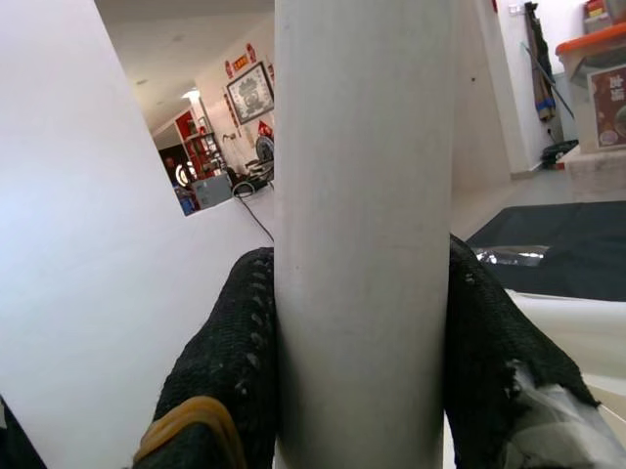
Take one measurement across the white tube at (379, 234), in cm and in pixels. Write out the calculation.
Physical size ≈ 2.9 cm
Edge pixels: (278, 234), (447, 234)
Size in the image = 447 - 278 = 169 px
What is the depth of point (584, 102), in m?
0.874
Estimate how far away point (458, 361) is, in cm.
6.7
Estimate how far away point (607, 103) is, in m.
0.849
